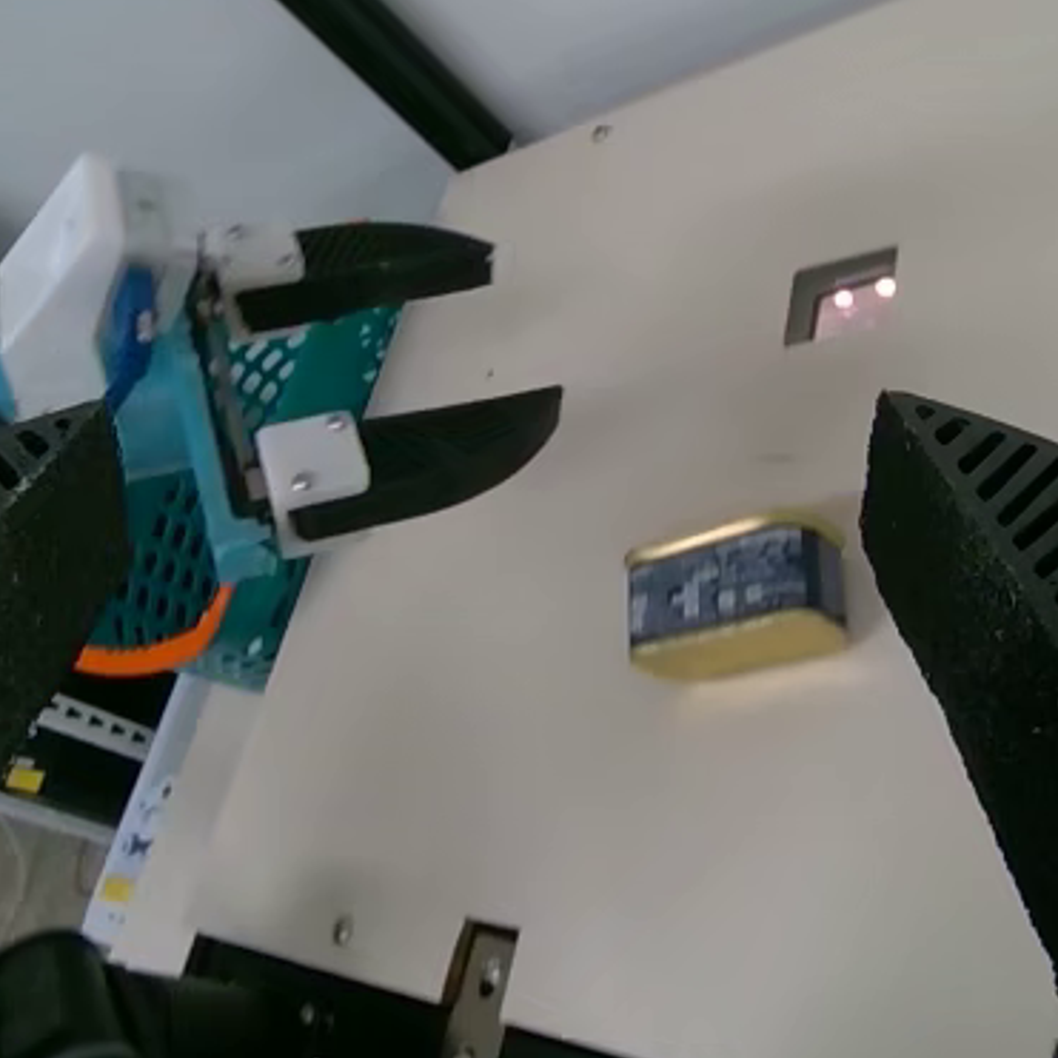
Tell me if the can at <737, 594> would slide into a 200mm opening without touching the sides. -> Yes
I need the length of the can at <737, 594>. No need to be exact. -> Roughly 97mm
Tell me how far into the scene the can at <737, 594> sits, measured from the camera. No need to be exact. -> Roughly 478mm
